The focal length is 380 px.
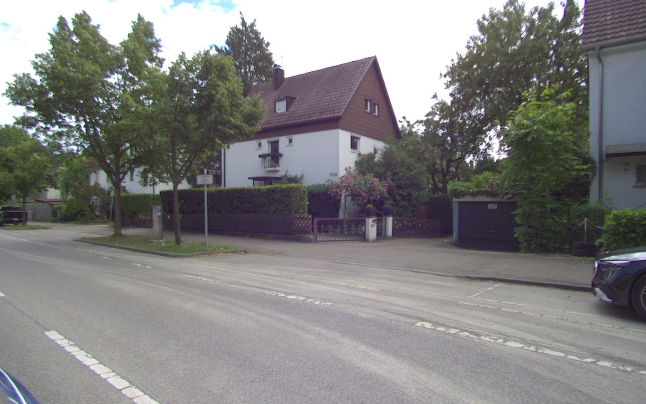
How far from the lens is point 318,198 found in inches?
789

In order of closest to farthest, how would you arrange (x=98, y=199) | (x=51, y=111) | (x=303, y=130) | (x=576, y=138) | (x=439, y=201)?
(x=576, y=138)
(x=51, y=111)
(x=303, y=130)
(x=439, y=201)
(x=98, y=199)

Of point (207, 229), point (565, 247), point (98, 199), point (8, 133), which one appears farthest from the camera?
point (8, 133)

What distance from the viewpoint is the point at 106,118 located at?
17.2 m

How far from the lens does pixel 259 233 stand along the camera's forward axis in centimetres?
1716

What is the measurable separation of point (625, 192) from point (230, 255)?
1328 centimetres

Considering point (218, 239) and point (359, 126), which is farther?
point (359, 126)

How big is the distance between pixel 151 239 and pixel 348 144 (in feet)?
38.9

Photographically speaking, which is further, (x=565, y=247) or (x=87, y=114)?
(x=87, y=114)

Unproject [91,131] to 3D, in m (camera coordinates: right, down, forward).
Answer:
(-9.91, -2.95, 16.49)

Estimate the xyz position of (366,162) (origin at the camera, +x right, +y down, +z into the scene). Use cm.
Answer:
(242, -215, 2147)

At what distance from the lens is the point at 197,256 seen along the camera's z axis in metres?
12.4

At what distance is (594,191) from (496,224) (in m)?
3.70

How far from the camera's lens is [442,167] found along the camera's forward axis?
29149mm

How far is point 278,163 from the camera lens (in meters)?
25.9

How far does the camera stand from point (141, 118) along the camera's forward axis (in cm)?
1386

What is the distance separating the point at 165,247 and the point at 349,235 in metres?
9.02

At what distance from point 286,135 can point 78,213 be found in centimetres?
2610

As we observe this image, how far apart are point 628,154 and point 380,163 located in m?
10.9

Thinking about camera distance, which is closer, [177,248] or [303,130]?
[177,248]

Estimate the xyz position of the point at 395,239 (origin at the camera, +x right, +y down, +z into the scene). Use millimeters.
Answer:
(3442, 1730, 18325)

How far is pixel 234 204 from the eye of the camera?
1842cm

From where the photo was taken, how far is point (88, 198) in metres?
33.3
